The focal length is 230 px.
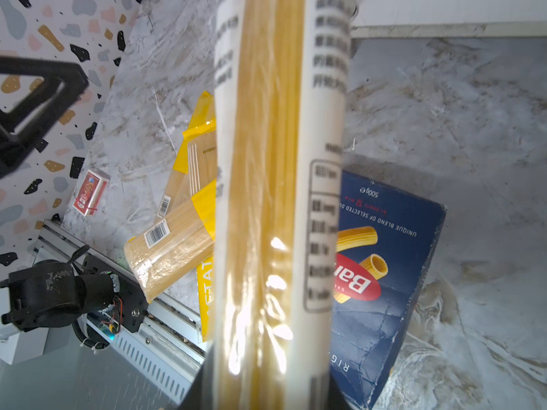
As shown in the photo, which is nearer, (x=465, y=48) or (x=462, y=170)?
(x=462, y=170)

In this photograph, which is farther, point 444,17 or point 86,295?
point 86,295

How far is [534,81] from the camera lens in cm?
28.1

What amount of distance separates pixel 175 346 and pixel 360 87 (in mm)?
485

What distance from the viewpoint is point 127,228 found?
1.530ft

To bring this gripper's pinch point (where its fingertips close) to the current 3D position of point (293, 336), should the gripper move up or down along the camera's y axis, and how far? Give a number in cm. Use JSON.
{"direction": "up", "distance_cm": 2.3}

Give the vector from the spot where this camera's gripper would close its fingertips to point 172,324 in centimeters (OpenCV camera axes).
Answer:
(-17.0, 14.1, 29.3)

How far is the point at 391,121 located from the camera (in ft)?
1.072

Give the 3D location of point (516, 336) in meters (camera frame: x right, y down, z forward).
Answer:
(0.249, 0.126, 0.249)

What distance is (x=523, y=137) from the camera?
275 millimetres

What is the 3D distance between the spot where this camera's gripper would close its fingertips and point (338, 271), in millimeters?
174

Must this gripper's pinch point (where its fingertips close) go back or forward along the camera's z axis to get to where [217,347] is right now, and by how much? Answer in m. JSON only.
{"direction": "back", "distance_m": 0.041}

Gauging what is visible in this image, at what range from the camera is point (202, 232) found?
31.3 cm

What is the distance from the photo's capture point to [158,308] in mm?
404

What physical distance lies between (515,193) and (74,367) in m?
0.759

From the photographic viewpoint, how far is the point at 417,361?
0.891 ft

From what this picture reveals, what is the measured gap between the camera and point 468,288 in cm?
26.8

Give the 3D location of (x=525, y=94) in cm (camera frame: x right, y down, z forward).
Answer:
(29.4, -12.0, 28.2)

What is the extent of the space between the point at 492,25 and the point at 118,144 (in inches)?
25.81

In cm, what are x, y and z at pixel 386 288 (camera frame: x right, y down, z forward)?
(11.1, 7.8, 23.5)

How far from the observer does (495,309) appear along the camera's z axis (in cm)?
25.7

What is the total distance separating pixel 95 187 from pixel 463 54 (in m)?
0.688

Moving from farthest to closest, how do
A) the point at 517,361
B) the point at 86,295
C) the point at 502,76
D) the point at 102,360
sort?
the point at 102,360
the point at 86,295
the point at 502,76
the point at 517,361

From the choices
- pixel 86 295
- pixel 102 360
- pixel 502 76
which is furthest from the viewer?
pixel 102 360

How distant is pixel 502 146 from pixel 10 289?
2.131 feet

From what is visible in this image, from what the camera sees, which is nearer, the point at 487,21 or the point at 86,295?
the point at 487,21

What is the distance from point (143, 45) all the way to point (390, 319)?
0.725 metres
